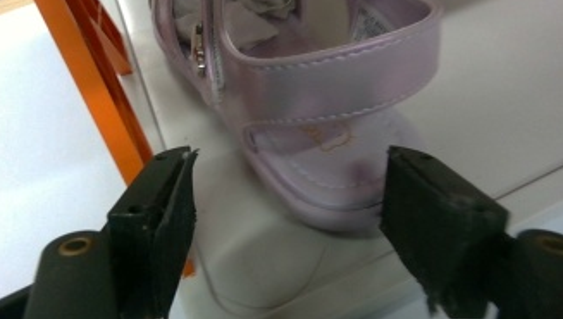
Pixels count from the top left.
The spot at pixel <204, 195> is less than 30cm from camera, true? Yes
The shelved sandal seen at <309, 85> is less than 10cm from camera, true? Yes
The low white shelf seen at <500, 69> is less than 25cm from camera, true? Yes
